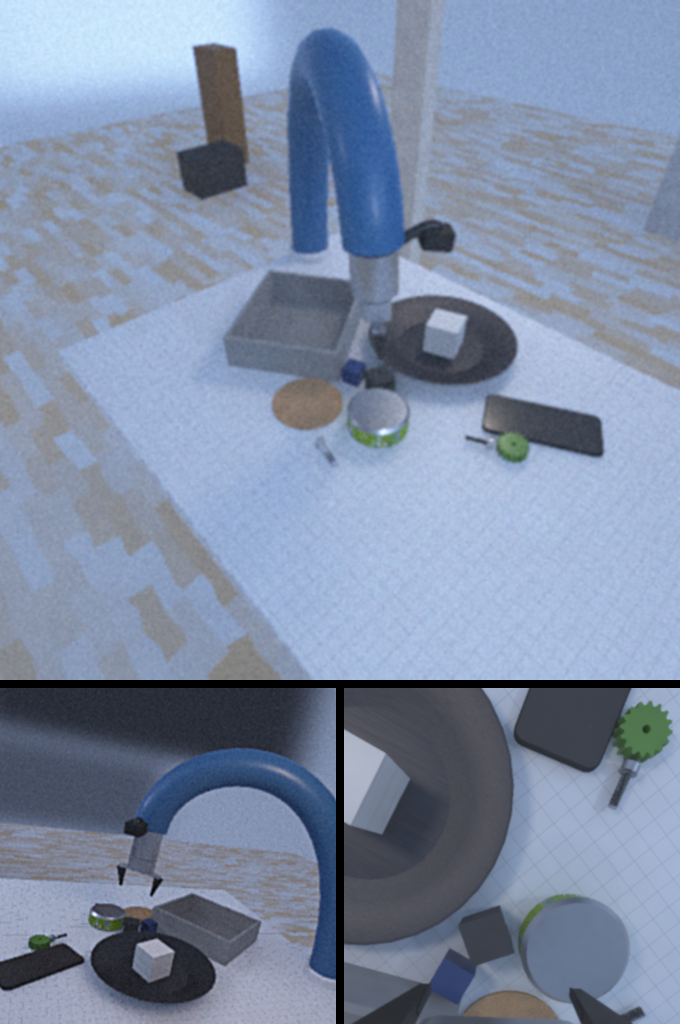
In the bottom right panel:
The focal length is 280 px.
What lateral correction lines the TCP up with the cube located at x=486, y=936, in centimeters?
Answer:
1.1 cm to the left
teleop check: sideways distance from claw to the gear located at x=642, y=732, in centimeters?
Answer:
10.9 cm to the right
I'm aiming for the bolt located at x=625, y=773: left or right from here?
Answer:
right
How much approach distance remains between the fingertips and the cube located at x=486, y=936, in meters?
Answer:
around 0.068 m
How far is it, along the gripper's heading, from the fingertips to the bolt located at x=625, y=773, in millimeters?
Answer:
around 104 mm
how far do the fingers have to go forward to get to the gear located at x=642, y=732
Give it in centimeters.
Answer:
around 10.2 cm
